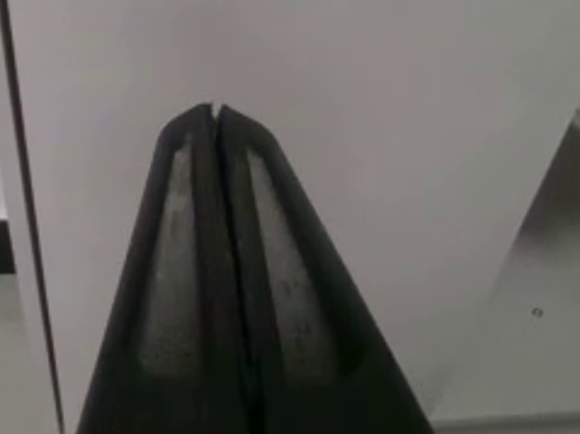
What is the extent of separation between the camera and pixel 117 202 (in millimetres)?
333

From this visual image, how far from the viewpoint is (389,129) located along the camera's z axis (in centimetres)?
34.2

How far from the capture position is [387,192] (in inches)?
14.57

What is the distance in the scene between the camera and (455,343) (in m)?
0.48

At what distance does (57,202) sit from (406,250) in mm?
174

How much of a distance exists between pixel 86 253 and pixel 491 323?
0.36m

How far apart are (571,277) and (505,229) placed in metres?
0.28

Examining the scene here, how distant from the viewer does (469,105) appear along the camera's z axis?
34.3cm

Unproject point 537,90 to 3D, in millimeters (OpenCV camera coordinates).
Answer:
(100, -53, 347)

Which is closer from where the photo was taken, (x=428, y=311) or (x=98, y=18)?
(x=98, y=18)

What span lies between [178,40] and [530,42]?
0.14 meters

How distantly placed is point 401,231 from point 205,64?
0.473 ft

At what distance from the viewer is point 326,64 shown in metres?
0.31

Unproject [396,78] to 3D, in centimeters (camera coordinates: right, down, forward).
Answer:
(4.1, -5.5, 32.3)

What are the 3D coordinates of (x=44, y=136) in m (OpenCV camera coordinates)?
(-0.095, -0.031, 0.297)

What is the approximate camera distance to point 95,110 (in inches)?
11.62

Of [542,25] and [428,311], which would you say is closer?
[542,25]

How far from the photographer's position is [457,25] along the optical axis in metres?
0.31

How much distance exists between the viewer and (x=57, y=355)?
40.0 centimetres

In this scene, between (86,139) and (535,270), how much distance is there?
45.0 centimetres
